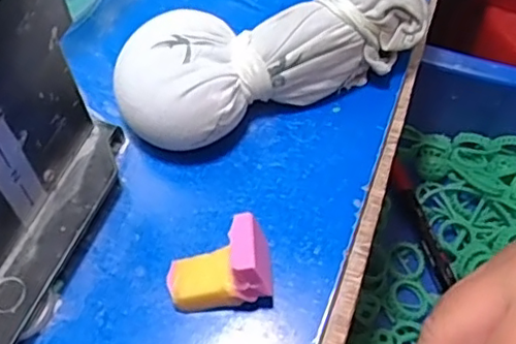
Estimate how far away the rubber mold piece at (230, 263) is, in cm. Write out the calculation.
Endpoints: (166, 276), (272, 276)
Physical span ≈ 3.8 cm
Span in the image = 272 - 166 = 106 px
Focal length ≈ 640 px
Distance = focal length × physical span / span in the image = 640 × 3.8 / 106 = 22.9 cm
